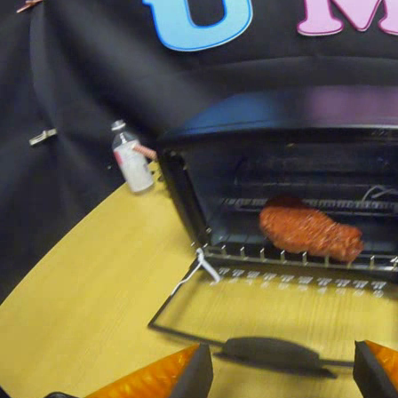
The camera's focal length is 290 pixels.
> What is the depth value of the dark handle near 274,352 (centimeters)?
19.8 centimeters
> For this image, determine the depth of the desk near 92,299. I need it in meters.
0.389 meters
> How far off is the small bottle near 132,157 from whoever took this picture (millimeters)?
602 millimeters
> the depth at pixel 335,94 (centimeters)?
29.5 centimeters
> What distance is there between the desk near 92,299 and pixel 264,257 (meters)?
0.270 meters
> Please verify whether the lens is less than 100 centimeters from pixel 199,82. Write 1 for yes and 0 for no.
1
